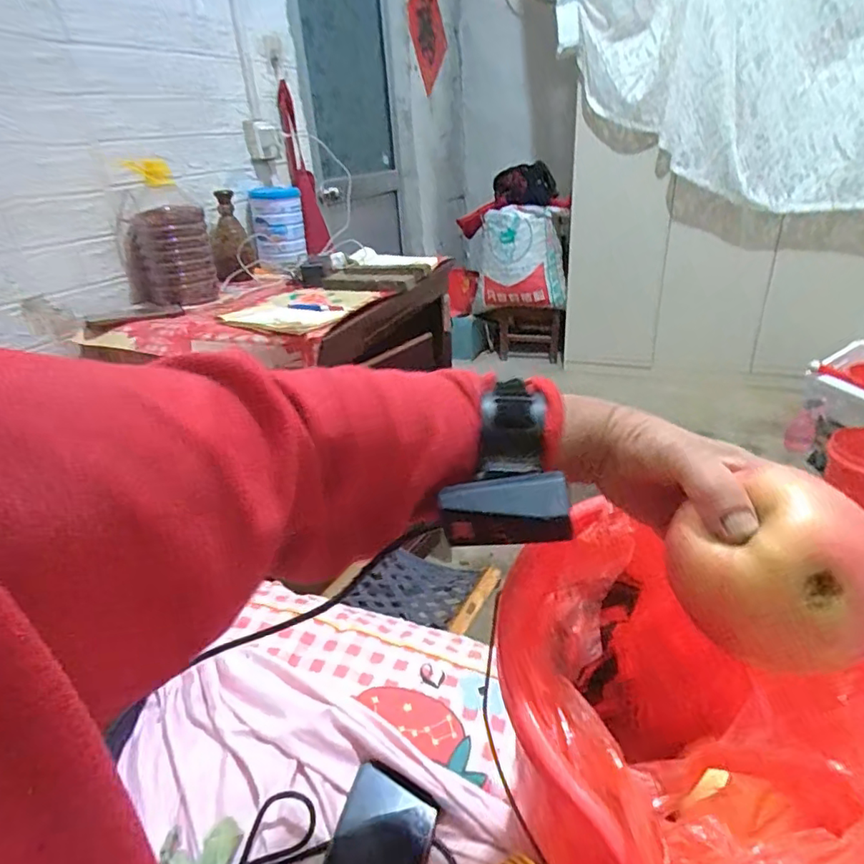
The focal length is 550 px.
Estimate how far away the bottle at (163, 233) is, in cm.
110.4
